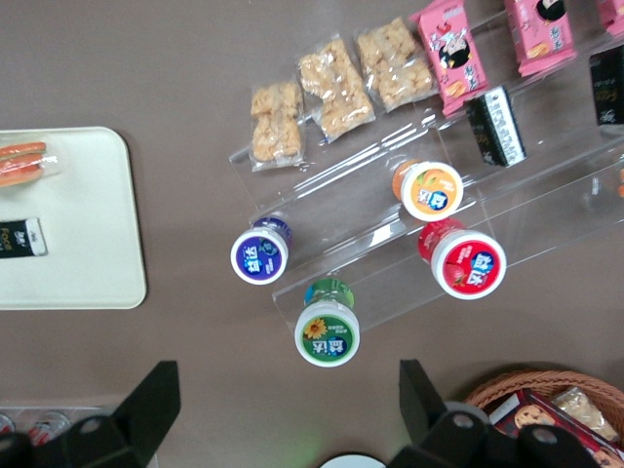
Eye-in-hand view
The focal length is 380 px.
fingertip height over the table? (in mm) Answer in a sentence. The drop is 383 mm.
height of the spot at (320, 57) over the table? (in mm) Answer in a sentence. Its height is 29 mm.
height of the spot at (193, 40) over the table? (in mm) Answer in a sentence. Its height is 0 mm.
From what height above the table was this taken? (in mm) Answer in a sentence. It's 522 mm up.
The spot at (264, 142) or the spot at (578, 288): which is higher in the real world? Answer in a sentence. It's the spot at (264, 142).
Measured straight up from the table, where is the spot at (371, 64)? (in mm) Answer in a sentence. Its height is 35 mm.
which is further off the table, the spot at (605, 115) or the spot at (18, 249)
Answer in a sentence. The spot at (605, 115) is higher.
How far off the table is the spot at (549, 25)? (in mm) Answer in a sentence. Its height is 66 mm.
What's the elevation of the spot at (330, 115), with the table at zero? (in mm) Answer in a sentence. Its height is 46 mm.
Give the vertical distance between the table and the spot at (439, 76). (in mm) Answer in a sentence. Its height is 65 mm.
